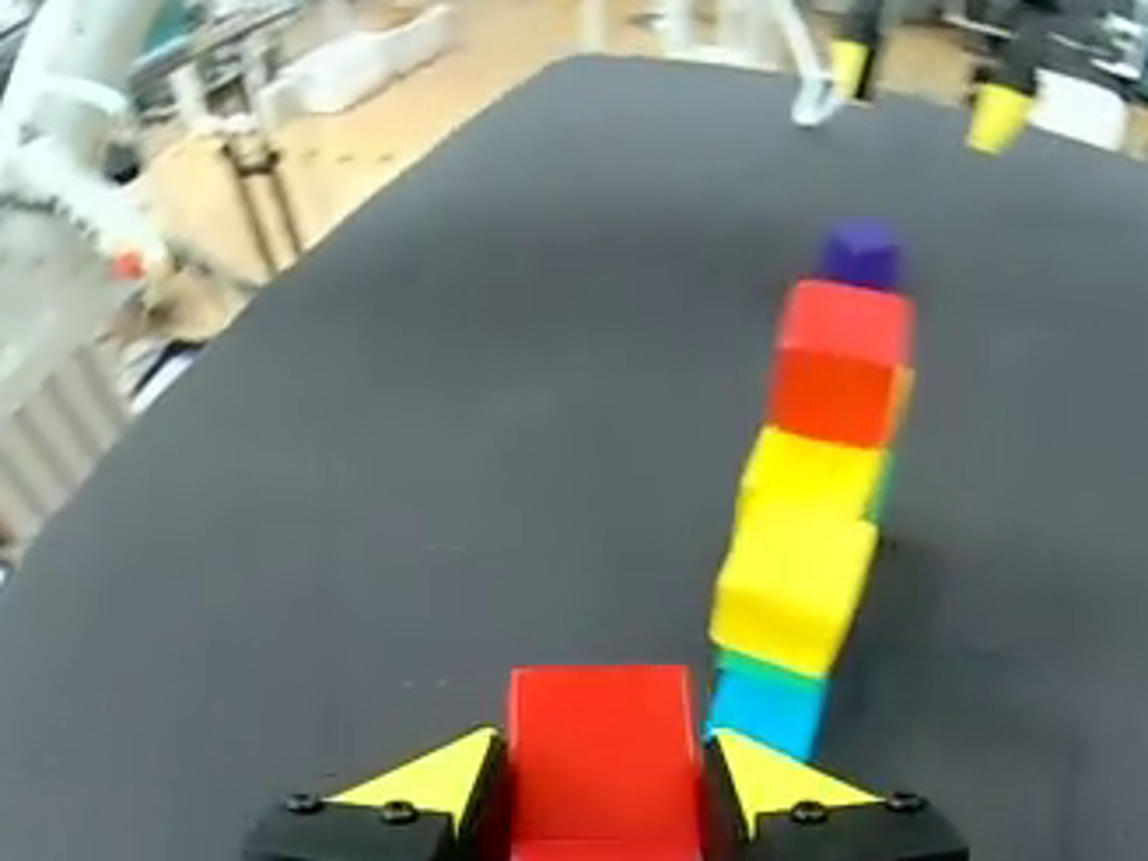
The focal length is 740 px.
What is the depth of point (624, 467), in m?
0.30
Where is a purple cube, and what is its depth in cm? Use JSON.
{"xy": [862, 253], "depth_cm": 35.5}
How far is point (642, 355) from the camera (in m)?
0.35
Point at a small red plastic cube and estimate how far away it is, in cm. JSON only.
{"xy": [603, 740], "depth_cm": 11.1}
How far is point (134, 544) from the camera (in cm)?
28.7
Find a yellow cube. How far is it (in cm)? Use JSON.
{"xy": [792, 582], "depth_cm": 16.3}
